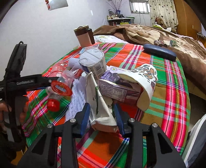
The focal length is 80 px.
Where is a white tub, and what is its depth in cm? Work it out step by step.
Pixel: (92, 62)
Opposite edges: (85, 71), (103, 51)
Size in pixels = √((103 − 85)² + (71 − 51)²) = 27 px
Real size ≈ 4.8 cm
Depth = focal length × real size ÷ size in pixels = 80 × 4.8 ÷ 27 = 14.2 cm
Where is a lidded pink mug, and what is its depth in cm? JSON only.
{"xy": [84, 36], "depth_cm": 35.8}
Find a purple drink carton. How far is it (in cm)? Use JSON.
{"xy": [115, 88], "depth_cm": 11.8}
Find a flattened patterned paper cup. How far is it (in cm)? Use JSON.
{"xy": [144, 82], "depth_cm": 9.2}
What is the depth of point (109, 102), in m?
0.129
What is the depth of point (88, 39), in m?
0.381
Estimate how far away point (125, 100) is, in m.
0.123
